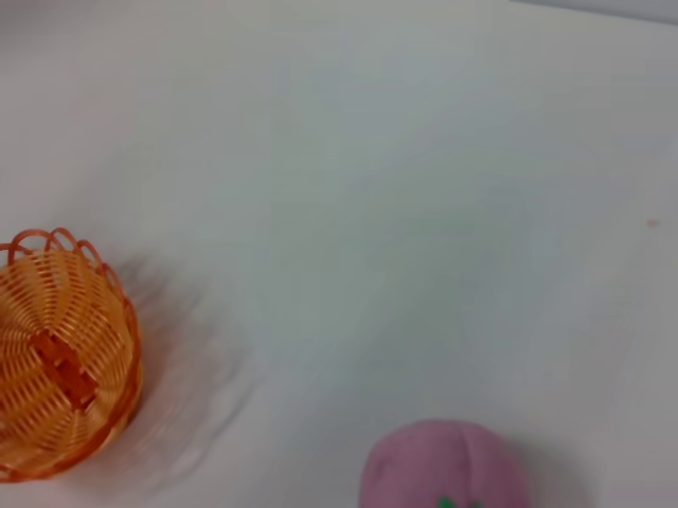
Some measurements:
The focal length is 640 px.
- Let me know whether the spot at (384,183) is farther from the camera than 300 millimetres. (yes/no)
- Yes
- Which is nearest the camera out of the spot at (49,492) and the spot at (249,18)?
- The spot at (49,492) is nearer.
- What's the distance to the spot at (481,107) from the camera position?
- 417 millimetres.
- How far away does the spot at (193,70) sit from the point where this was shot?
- It's 562 millimetres away.
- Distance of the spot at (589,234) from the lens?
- It's about 336 millimetres away.
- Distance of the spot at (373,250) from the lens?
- About 378 millimetres.
